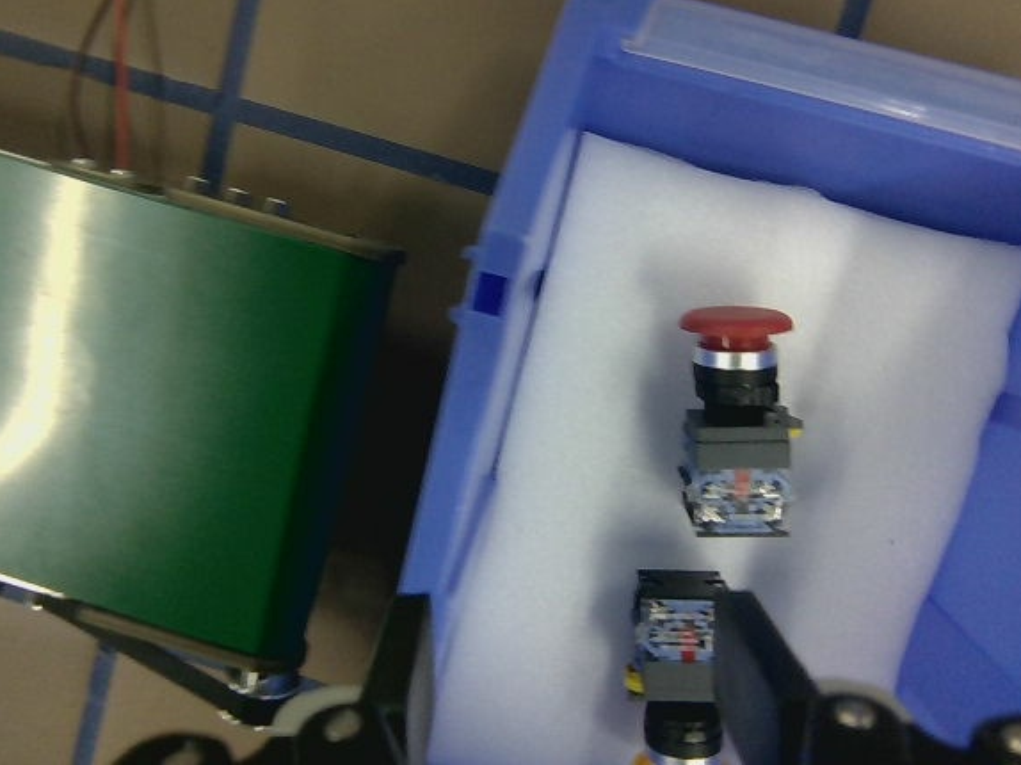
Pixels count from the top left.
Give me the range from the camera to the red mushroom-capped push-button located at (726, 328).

It's roughly 27.7 cm from the lens.

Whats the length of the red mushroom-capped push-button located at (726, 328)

I'd put the red mushroom-capped push-button located at (726, 328) at 3.7 cm.

